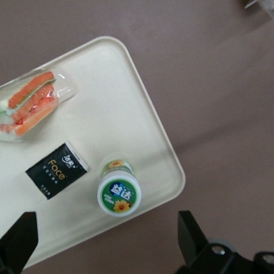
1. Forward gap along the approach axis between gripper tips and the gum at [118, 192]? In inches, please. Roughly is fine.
5 inches
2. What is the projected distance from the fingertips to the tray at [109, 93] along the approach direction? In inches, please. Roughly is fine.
8 inches
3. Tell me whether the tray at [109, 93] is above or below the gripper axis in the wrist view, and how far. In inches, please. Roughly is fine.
up: 3 inches
